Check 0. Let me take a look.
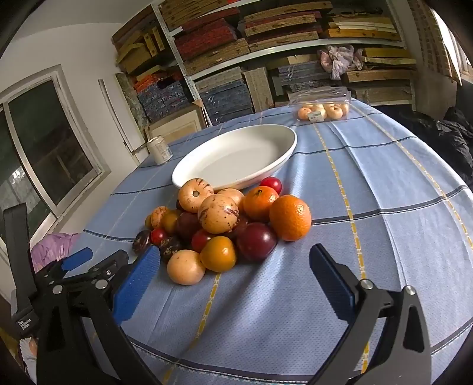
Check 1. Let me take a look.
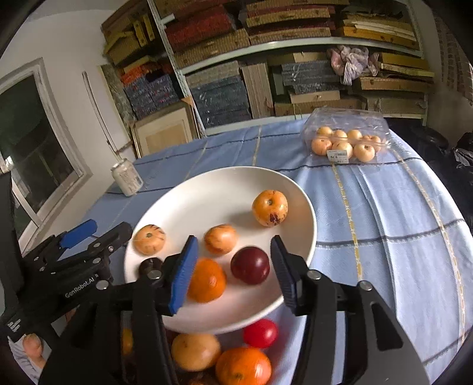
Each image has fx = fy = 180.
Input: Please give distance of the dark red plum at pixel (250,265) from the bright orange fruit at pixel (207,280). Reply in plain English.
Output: Straight-line distance, the dark red plum at pixel (250,265) to the bright orange fruit at pixel (207,280): 4.2 centimeters.
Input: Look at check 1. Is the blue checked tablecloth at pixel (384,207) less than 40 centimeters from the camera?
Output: yes
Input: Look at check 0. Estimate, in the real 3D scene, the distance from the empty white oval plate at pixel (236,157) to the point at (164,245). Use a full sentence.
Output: As the crow flies, the empty white oval plate at pixel (236,157) to the point at (164,245) is 24.6 centimeters.
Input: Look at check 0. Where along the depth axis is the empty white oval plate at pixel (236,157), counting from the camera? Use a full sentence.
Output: Looking through the camera, the empty white oval plate at pixel (236,157) is about 39.1 centimeters away.
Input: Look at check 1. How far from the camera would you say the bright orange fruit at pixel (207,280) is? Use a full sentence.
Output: The distance between the lens and the bright orange fruit at pixel (207,280) is 15.3 centimeters.
